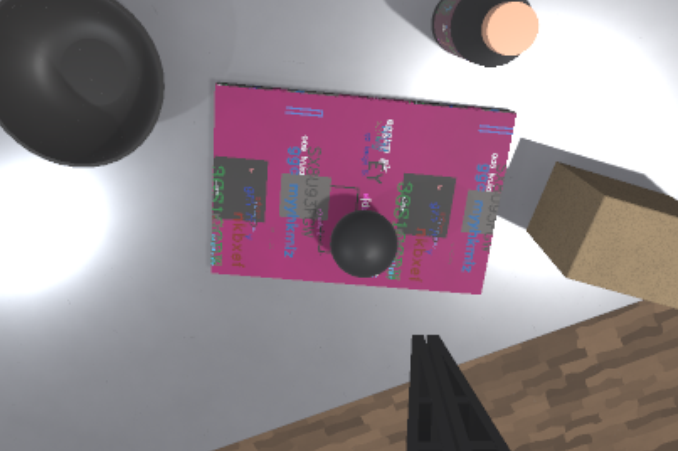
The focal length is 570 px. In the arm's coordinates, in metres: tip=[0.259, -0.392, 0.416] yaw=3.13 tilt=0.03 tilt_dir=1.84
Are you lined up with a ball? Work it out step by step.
Ball: pixel (364, 243)
Where the gripper would land: (363, 116)
Error right in the image ≈ -0.002 m
Error up in the image ≈ -0.089 m
Image right, in the arm's axes = (cos(yaw), sin(yaw)) = (cos(3.13), sin(3.13)) = (-1.000, 0.012)
Image up, in the arm's axes = (-sin(yaw), cos(yaw)) = (-0.012, -1.000)
Move = error right × image right + error up × image up = -0.002 × (-1.000, 0.012) + (-0.089) × (-0.012, -1.000) = (0.003, 0.089) m
Goal = tip + move = (0.259, -0.392) + (0.003, 0.089) = (0.262, -0.303) m
Length of the move = √(0.003² + 0.089²) = 0.089 m
Lined up (within 0.02 m)? 0.089 ≥ 0.02, so no
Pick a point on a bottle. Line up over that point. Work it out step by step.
Bottle: pixel (485, 24)
Where the gripper would land: (363, 116)
Error right in the image ≈ 0.066 m
Error up in the image ≈ 0.076 m
Image right, in the arm's axes = (cos(yaw), sin(yaw)) = (cos(3.13), sin(3.13)) = (-1.000, 0.012)
Image up, in the arm's axes = (-sin(yaw), cos(yaw)) = (-0.012, -1.000)
Move = error right × image right + error up × image up = 0.066 × (-1.000, 0.012) + 0.076 × (-0.012, -1.000) = (-0.067, -0.075) m
Goal = tip + move = (0.259, -0.392) + (-0.067, -0.075) = (0.192, -0.467) m
Length of the move = √((-0.067)² + (-0.075)²) = 0.101 m
Lined up before moving (within 0.02 m)? 0.101 ≥ 0.02, so no
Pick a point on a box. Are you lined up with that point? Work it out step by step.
Box: pixel (630, 238)
Where the gripper would land: (363, 116)
Error right in the image ≈ 0.191 m
Error up in the image ≈ -0.077 m
Image right, in the arm's axes = (cos(yaw), sin(yaw)) = (cos(3.13), sin(3.13)) = (-1.000, 0.012)
Image up, in the arm's axes = (-sin(yaw), cos(yaw)) = (-0.012, -1.000)
Move = error right × image right + error up × image up = 0.191 × (-1.000, 0.012) + (-0.077) × (-0.012, -1.000) = (-0.190, 0.079) m
Goal = tip + move = (0.259, -0.392) + (-0.190, 0.079) = (0.069, -0.313) m
Length of the move = √((-0.190)² + 0.079²) = 0.206 m
Lined up (within 0.02 m)? 0.206 ≥ 0.02, so no
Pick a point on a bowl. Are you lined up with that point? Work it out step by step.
Bowl: pixel (69, 73)
Where the gripper would land: (363, 116)
Error right in the image ≈ -0.237 m
Error up in the image ≈ 0.038 m
Image right, in the arm's axes = (cos(yaw), sin(yaw)) = (cos(3.13), sin(3.13)) = (-1.000, 0.012)
Image up, in the arm's axes = (-sin(yaw), cos(yaw)) = (-0.012, -1.000)
Move = error right × image right + error up × image up = -0.237 × (-1.000, 0.012) + 0.038 × (-0.012, -1.000) = (0.237, -0.041) m
Goal = tip + move = (0.259, -0.392) + (0.237, -0.041) = (0.496, -0.433) m
Length of the move = √(0.237² + (-0.041)²) = 0.241 m
Lined up (within 0.02 m)? 0.241 ≥ 0.02, so no
